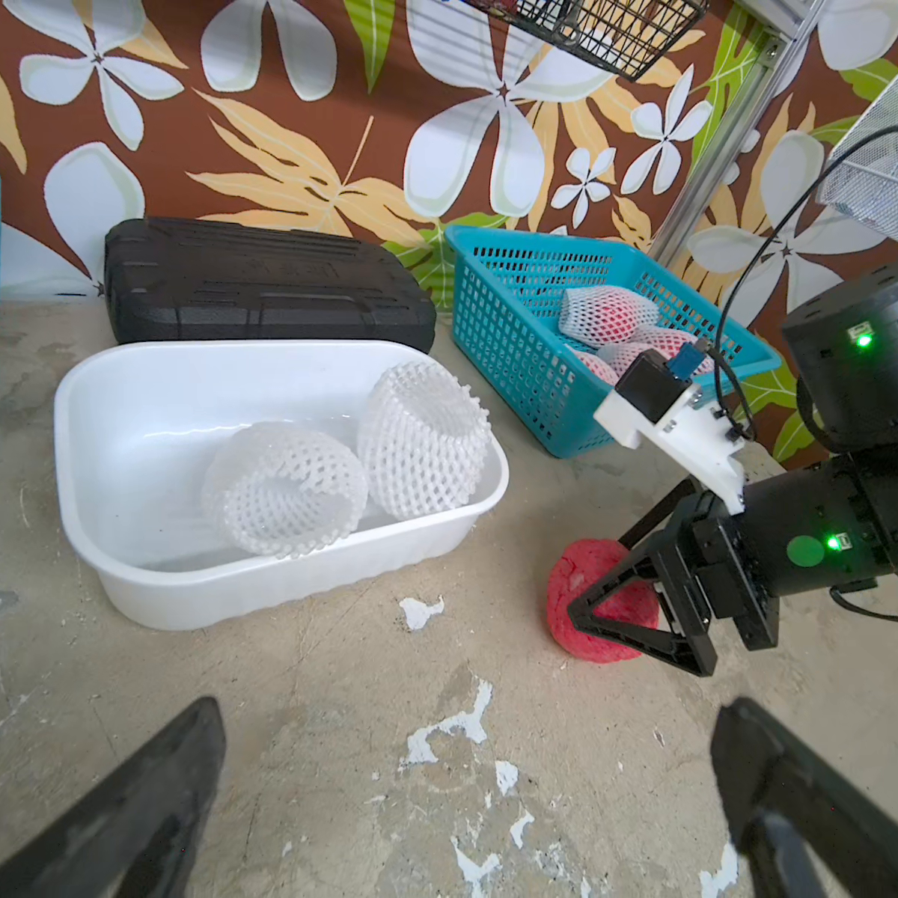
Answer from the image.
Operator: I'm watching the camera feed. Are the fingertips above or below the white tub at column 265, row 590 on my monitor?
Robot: Below.
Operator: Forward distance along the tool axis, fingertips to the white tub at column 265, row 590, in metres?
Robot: Approx. 0.137 metres.
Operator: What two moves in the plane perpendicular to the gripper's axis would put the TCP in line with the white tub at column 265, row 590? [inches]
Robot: 4.2 inches left, 3.6 inches down.
